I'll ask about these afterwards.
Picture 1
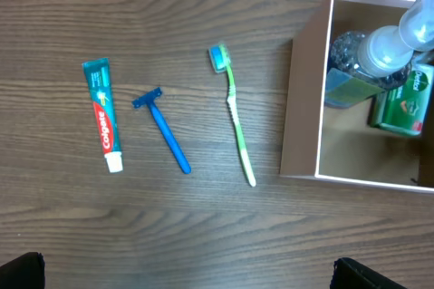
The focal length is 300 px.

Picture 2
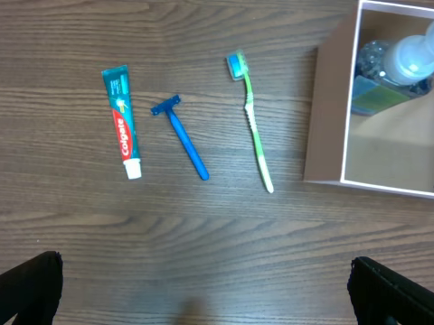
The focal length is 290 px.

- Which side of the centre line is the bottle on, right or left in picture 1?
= right
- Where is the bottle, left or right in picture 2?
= right
